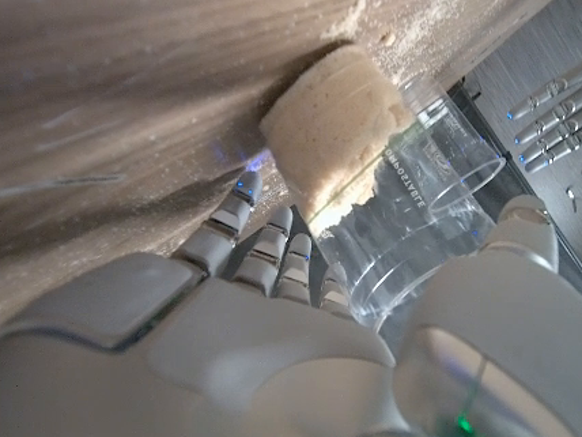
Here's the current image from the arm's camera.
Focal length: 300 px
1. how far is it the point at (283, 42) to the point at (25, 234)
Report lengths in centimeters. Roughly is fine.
10
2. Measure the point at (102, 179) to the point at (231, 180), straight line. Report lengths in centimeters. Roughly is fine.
10
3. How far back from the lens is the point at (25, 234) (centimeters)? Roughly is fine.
11
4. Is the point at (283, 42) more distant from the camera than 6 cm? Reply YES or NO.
YES
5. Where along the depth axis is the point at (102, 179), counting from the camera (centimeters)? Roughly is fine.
11
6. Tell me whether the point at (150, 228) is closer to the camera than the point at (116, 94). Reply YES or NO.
NO
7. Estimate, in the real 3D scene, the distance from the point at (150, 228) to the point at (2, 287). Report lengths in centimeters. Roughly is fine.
6
